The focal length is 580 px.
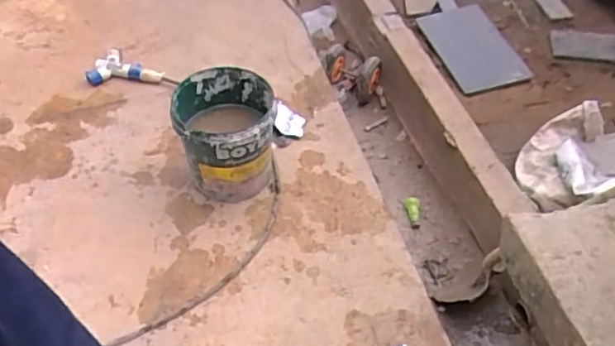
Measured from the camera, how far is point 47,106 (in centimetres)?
194.3

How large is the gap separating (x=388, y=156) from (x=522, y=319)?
2.439 feet

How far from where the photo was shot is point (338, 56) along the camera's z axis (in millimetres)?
2307

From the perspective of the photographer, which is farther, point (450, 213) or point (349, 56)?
point (349, 56)

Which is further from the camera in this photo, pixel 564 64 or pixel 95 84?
pixel 564 64

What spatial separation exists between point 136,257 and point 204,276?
0.709ft

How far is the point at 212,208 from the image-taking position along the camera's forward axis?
1736 mm

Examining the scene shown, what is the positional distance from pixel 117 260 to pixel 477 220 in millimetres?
1130

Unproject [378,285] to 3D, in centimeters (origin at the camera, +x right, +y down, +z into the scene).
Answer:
(19.4, 30.7, 158.4)

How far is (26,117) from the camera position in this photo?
6.354 ft

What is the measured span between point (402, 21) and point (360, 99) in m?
0.351

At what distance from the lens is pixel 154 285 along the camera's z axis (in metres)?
1.584

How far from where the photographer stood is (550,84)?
2.130 metres

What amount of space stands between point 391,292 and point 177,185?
72.1cm

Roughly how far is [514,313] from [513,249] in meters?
0.779

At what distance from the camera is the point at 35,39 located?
206.2 centimetres

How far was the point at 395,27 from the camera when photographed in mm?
2266

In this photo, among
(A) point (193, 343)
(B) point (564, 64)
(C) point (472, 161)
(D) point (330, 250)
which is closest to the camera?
(A) point (193, 343)

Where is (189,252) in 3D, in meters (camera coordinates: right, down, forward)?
(-0.332, 0.223, 1.632)

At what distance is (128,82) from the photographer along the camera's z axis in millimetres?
2000

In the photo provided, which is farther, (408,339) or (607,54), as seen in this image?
(607,54)

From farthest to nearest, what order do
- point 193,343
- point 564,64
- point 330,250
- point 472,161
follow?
point 564,64 > point 472,161 > point 330,250 > point 193,343

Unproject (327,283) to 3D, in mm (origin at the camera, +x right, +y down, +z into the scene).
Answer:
(56, 304, 1592)
